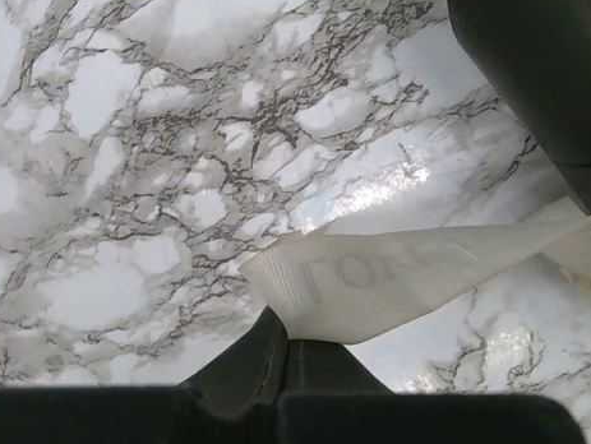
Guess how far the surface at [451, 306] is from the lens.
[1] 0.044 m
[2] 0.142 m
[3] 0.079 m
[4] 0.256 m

[4]

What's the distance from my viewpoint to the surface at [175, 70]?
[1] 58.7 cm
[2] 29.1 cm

[2]

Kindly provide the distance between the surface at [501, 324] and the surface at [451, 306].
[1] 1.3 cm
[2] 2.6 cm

[2]

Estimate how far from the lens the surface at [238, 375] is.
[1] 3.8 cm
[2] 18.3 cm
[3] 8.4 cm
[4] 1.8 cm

[3]

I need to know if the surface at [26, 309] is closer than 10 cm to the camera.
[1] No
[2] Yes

[1]

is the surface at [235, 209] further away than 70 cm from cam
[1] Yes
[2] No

[2]

